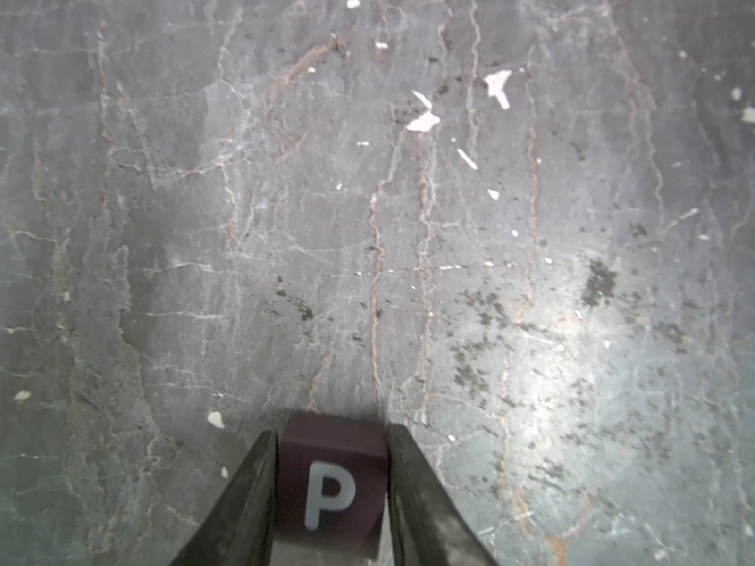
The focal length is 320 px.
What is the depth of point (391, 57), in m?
0.098
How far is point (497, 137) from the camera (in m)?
0.095
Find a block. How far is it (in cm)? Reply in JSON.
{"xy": [334, 456], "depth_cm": 8.2}
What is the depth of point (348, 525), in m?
0.082
